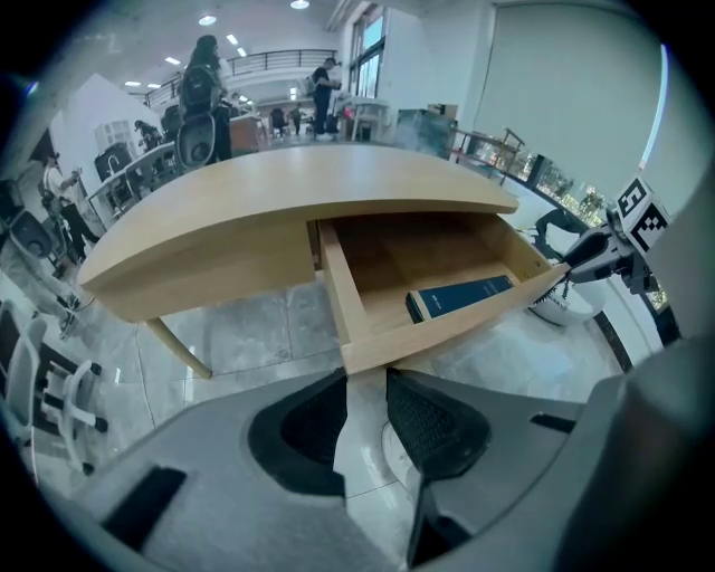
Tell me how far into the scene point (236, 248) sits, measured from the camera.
0.141 metres.
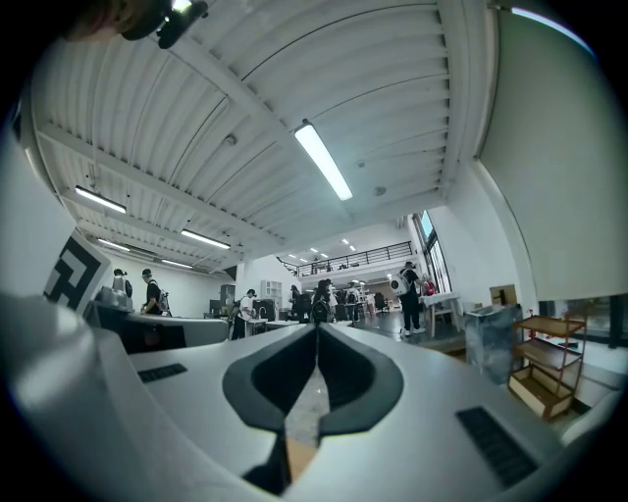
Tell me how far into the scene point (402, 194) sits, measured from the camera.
2.397 metres.
